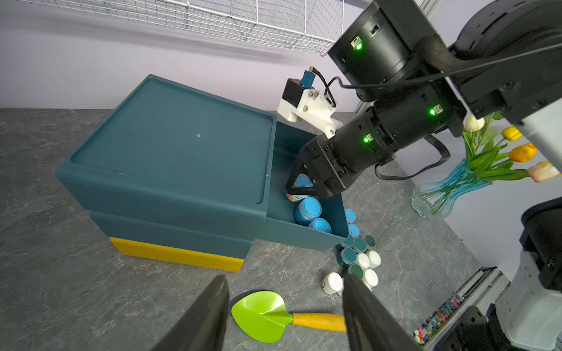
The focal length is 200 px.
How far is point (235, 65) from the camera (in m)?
0.591
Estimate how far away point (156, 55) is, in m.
0.490
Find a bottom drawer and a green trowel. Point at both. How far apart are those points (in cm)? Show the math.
Bottom drawer: at (176, 254), depth ≈ 32.1 cm
Green trowel: at (258, 315), depth ≈ 34.9 cm
Difference in the image plane ≈ 17.3 cm
Depth difference = 34.9 - 32.1 = 2.8 cm
Total distance = √(difference in the image plane² + depth difference²) = √(17.3² + 2.8²) = 17.5 cm
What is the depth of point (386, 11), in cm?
16.6
